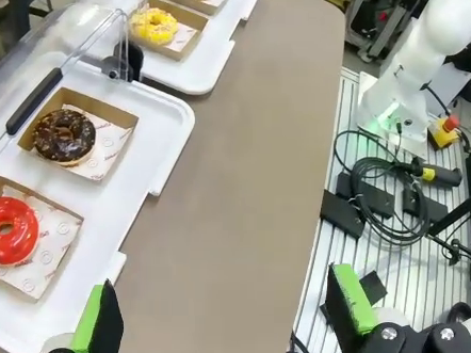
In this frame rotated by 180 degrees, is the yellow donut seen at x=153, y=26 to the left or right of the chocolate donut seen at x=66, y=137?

left

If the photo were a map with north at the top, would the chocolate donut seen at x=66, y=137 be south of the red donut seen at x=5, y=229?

no

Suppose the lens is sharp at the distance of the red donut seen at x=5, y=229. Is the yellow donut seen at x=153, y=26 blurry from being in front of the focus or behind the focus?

behind the focus

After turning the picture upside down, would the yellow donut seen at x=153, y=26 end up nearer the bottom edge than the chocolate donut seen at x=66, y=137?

yes

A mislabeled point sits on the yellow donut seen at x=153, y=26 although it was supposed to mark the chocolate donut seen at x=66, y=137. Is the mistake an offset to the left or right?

right

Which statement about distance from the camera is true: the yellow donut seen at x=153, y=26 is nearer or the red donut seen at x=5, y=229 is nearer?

the red donut is nearer

